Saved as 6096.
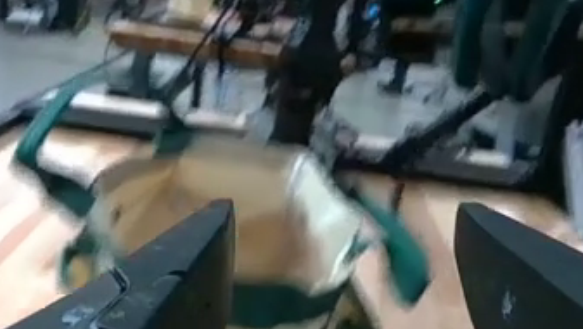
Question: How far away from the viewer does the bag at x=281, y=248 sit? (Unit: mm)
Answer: It's 356 mm away.

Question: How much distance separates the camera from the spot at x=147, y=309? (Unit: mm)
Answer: Roughly 66 mm.

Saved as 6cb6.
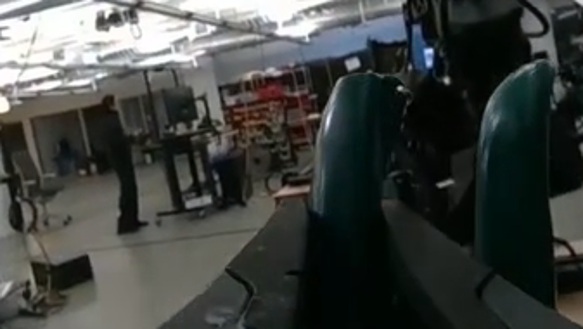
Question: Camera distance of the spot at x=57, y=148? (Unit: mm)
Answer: Depth: 5787 mm.

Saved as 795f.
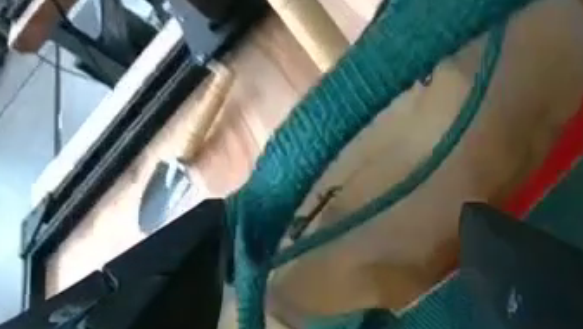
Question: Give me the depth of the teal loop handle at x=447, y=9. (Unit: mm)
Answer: Estimated at 76 mm.

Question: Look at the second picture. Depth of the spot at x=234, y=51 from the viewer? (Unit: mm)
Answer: I'd say 5949 mm.

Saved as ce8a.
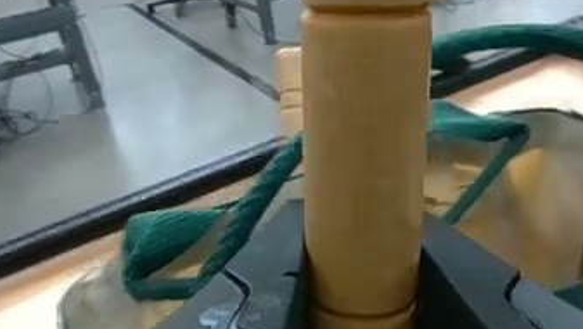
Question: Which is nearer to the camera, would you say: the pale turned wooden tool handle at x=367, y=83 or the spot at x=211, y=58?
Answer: The pale turned wooden tool handle at x=367, y=83, it seems.

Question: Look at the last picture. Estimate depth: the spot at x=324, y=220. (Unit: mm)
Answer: Somewhere near 81 mm.

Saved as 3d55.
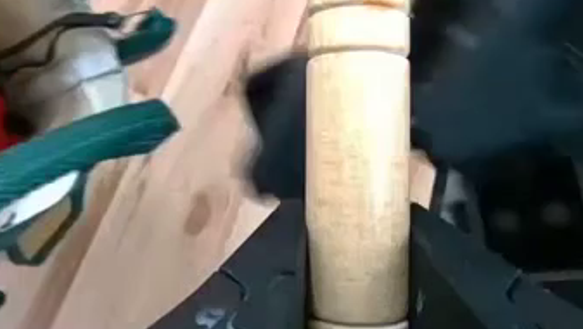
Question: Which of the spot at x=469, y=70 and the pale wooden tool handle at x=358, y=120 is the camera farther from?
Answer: The spot at x=469, y=70 is further.

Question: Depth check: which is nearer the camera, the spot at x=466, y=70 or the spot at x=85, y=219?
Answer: Going with the spot at x=466, y=70.

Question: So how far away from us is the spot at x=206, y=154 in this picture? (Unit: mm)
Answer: 435 mm from the camera.

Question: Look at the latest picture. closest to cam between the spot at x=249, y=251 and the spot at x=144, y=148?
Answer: The spot at x=249, y=251 is in front.

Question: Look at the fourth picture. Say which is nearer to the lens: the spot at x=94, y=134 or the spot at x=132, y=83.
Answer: the spot at x=94, y=134

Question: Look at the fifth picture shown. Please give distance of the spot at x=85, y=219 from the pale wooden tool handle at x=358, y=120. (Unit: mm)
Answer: The distance is about 314 mm.

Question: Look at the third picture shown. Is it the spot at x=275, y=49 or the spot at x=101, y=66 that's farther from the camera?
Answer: It would be the spot at x=101, y=66.

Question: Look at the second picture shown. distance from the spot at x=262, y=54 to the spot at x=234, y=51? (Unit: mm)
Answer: Roughly 302 mm in a straight line.

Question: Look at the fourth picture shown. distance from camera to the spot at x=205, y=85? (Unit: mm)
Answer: 3100 mm, roughly.

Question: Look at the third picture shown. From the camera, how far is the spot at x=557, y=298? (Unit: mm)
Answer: About 74 mm from the camera.

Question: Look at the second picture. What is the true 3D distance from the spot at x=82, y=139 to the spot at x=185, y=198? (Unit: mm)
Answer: Close to 1251 mm.

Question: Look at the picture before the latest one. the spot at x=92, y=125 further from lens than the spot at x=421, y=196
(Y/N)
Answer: Y

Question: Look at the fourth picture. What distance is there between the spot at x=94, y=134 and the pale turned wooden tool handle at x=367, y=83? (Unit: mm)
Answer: Straight line: 2839 mm.

